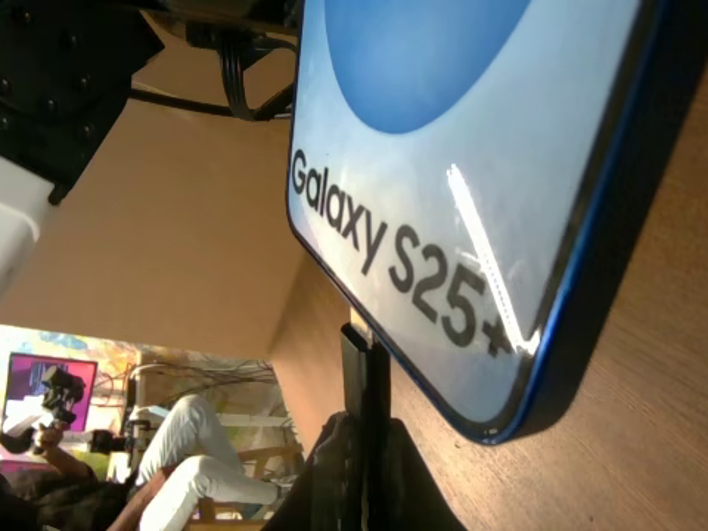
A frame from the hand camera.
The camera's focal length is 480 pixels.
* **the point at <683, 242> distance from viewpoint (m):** 0.295
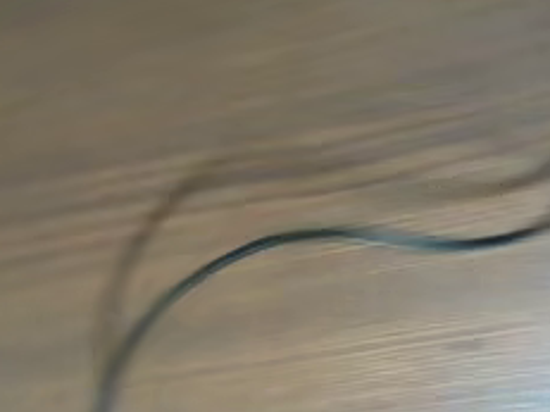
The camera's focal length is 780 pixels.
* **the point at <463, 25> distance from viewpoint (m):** 0.365
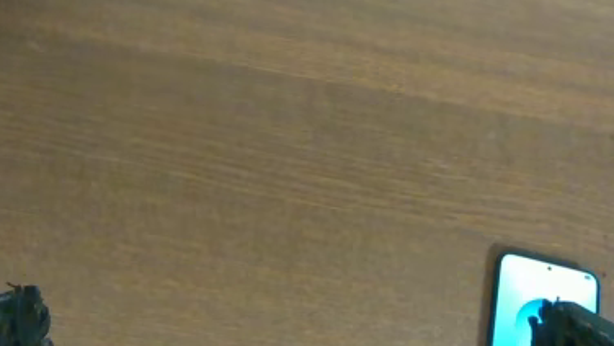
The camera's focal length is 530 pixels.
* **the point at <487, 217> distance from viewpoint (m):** 0.414
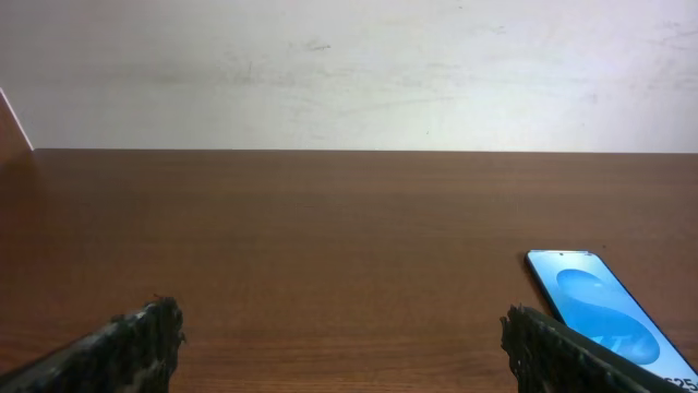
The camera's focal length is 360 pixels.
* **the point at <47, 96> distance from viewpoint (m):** 0.586
